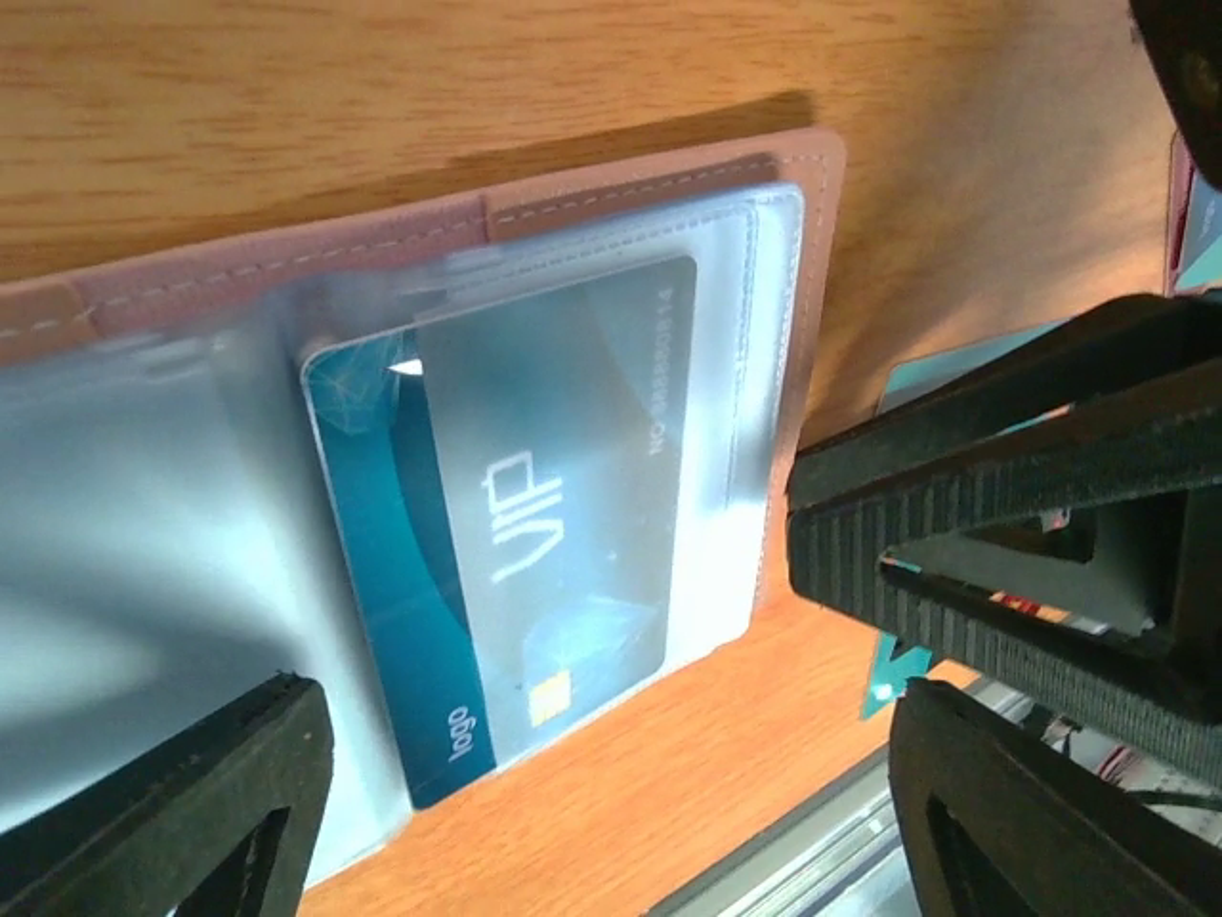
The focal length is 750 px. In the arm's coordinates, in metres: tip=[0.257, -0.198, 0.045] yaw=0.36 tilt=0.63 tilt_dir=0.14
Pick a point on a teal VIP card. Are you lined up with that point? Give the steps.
Teal VIP card: pixel (478, 554)
Going straight down, the gripper lands at: (510, 597)
Gap right in the image ≈ -0.005 m
Gap up in the image ≈ 0.010 m
Image right, in the arm's axes = (cos(yaw), sin(yaw)) = (cos(0.36), sin(0.36)) = (0.936, 0.352)
Image up, in the arm's axes = (-sin(yaw), cos(yaw)) = (-0.352, 0.936)
Move = gap right * image right + gap up * image up = -0.005 * (0.936, 0.352) + 0.010 * (-0.352, 0.936) = (-0.008, 0.008) m
New position = tip + move = (0.257, -0.198) + (-0.008, 0.008) = (0.249, -0.190) m
Distance to move = sqrt((-0.008)^2 + 0.008^2) = 0.011 m
Lined up (within 0.02 m)? 0.011 < 0.02, so yes
